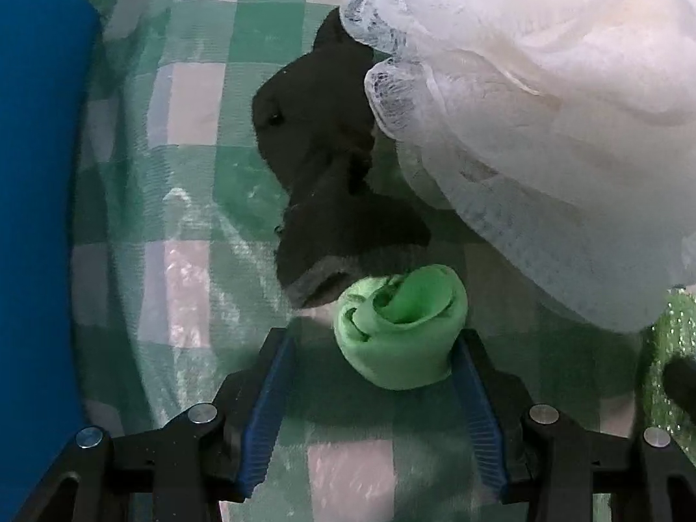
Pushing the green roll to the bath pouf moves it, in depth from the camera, closer
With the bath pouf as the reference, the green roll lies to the left in the picture.
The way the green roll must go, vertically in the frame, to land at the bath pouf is up.
